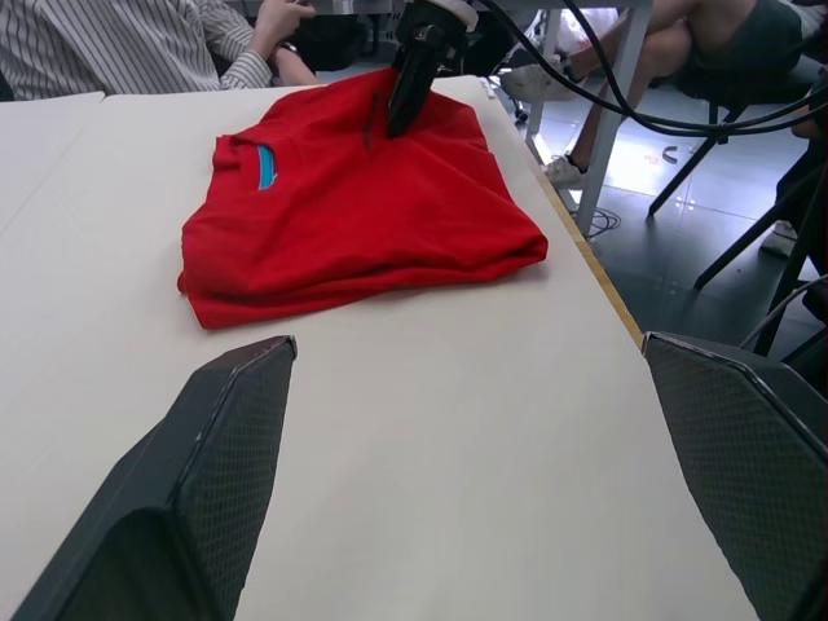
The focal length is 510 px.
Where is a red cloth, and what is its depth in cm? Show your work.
Pixel: (366, 214)
Endpoints: (189, 219), (496, 164)
Span in pixels = sqrt((496 - 189)**2 + (219 - 164)**2) = 312 px
Real span ~ 21.6 cm
Distance from the camera = focal length * real span / span in pixels = 510 * 21.6 / 312 = 35.3 cm
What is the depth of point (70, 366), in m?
0.253
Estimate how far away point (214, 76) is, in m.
0.840
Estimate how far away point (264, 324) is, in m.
0.274
